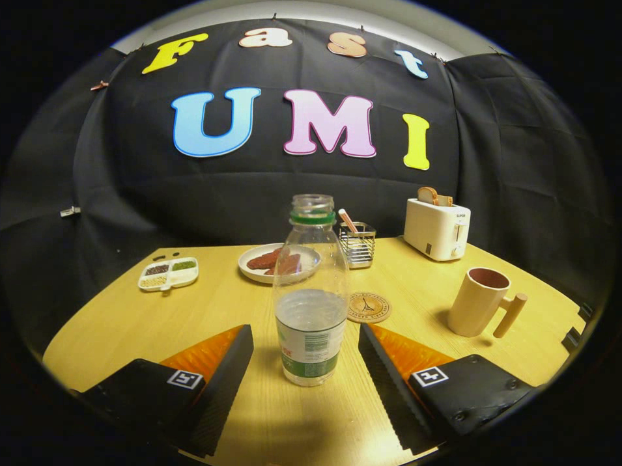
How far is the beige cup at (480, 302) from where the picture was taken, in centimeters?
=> 19.5 cm.
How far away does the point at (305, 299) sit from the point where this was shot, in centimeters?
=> 13.1 cm.
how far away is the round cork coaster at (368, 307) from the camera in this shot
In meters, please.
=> 0.313 m.
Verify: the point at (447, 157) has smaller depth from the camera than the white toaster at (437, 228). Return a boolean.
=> False
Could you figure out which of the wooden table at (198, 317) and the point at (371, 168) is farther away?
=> The point at (371, 168).
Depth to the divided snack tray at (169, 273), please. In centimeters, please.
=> 38.8 cm.
